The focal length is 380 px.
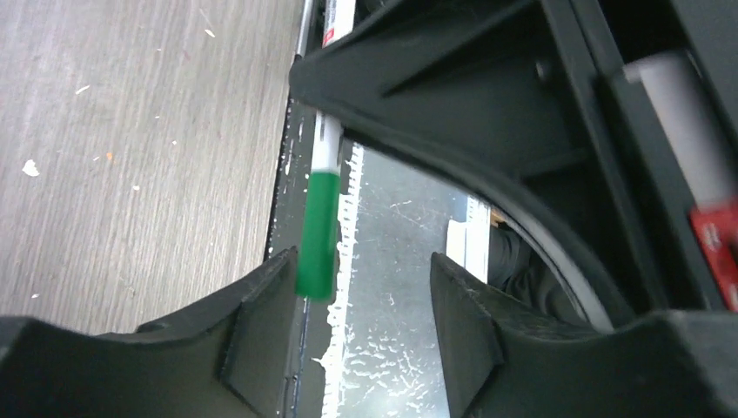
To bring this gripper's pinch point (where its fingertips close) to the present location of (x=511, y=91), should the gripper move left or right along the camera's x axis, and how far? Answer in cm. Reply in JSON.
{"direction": "right", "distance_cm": 3.9}

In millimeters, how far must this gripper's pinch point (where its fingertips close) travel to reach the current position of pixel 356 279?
347

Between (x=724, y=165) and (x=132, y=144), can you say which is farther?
(x=132, y=144)

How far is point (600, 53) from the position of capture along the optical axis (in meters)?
0.08

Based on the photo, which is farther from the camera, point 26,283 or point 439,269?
point 26,283

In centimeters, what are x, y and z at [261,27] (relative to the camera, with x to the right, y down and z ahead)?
(-11.2, -19.2, 39.0)

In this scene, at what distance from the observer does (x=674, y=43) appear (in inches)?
2.73

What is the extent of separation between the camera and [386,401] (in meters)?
0.53

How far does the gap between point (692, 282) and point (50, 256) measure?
326 millimetres

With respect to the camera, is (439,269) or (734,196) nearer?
(734,196)

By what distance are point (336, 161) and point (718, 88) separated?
9.2 centimetres

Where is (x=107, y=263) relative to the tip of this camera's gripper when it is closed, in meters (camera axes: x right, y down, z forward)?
(-0.190, 0.020, 0.125)

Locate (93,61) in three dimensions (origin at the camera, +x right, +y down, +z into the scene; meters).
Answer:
(-0.201, -0.110, 0.272)

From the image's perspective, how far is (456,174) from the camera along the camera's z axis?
0.10 m

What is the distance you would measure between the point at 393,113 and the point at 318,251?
0.05 meters

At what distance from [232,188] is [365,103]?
0.27 meters

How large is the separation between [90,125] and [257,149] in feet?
0.47

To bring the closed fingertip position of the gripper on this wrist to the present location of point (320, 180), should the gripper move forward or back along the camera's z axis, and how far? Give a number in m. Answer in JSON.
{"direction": "back", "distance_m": 0.028}

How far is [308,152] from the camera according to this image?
434mm

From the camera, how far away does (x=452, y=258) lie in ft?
2.28

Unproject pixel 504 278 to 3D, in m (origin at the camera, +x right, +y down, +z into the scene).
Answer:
(0.358, 0.176, 0.990)

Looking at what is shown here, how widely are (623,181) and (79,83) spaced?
0.33 metres

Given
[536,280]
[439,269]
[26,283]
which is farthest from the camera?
[536,280]

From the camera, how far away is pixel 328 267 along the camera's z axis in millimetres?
120

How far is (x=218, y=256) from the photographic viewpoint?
13.55 inches

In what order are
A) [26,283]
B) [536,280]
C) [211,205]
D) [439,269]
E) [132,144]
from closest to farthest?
[439,269] → [26,283] → [132,144] → [211,205] → [536,280]

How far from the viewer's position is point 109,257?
0.905ft
